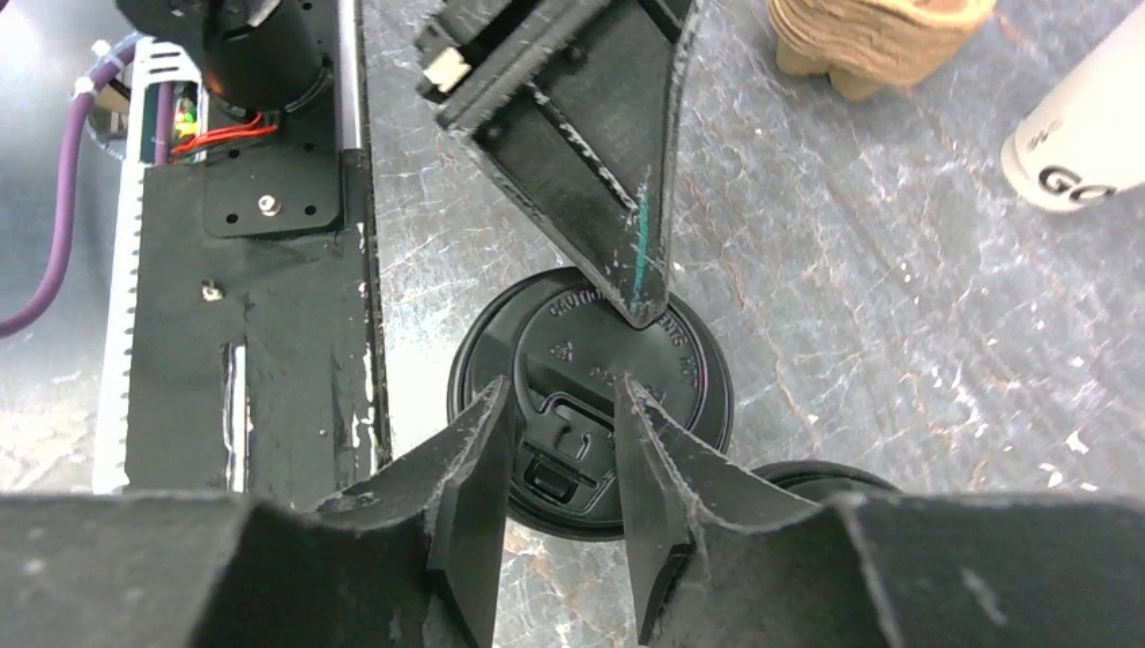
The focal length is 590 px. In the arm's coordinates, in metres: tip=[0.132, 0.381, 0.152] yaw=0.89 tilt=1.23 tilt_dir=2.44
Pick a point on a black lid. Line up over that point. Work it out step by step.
Black lid: pixel (550, 338)
Where the gripper would land: (558, 412)
Gap right in the picture ≈ -0.002 m
Gap up in the picture ≈ 0.024 m
Picture right, in the arm's axes = (cos(yaw), sin(yaw)) = (cos(0.89), sin(0.89)) = (0.629, 0.777)
Picture up, in the arm's axes = (-sin(yaw), cos(yaw)) = (-0.777, 0.629)
Move = gap right * picture right + gap up * picture up = -0.002 * (0.629, 0.777) + 0.024 * (-0.777, 0.629) = (-0.020, 0.014) m
Goal = tip + move = (0.132, 0.381) + (-0.020, 0.014) = (0.112, 0.395) m
Distance to move = sqrt((-0.020)^2 + 0.014^2) = 0.024 m
Lined up before the move (within 0.02 m)? 0.024 >= 0.02, so no
